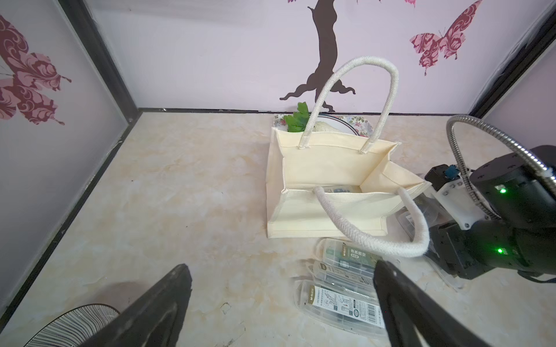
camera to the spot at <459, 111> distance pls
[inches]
29.5 in.
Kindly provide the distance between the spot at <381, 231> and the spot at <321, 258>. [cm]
13.7 cm.
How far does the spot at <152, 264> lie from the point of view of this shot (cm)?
31.8 cm.
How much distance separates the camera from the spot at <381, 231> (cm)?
38.3 cm.
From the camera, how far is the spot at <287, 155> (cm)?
35.6 cm.
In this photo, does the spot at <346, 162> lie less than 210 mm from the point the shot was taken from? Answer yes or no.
No.
